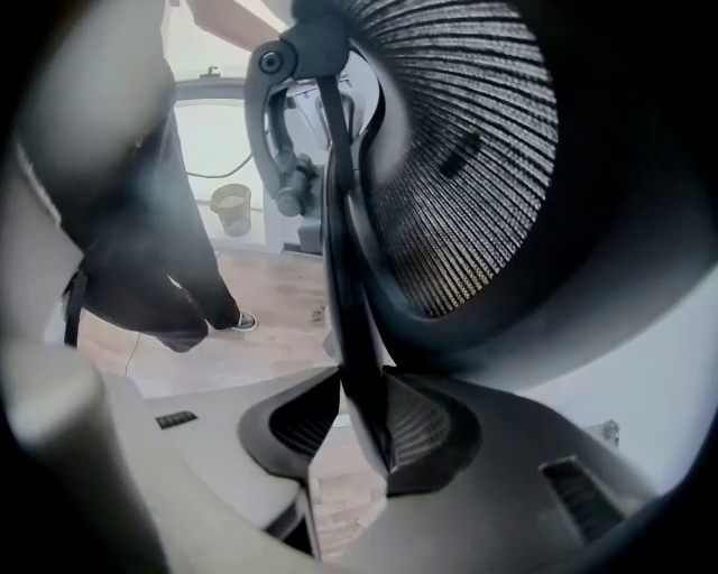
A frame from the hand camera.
The real-world distance between point (250, 216) and point (298, 186) is approximately one hundred eight centimetres.
The real-world distance between point (235, 161) and point (285, 362) is approximately one hundred thirty-one centimetres.
The real-world distance between point (273, 304) and point (292, 274) is approximately twenty-eight centimetres.
Comparing how far point (298, 186) and point (250, 216) are from the camera, the farther is point (250, 216).
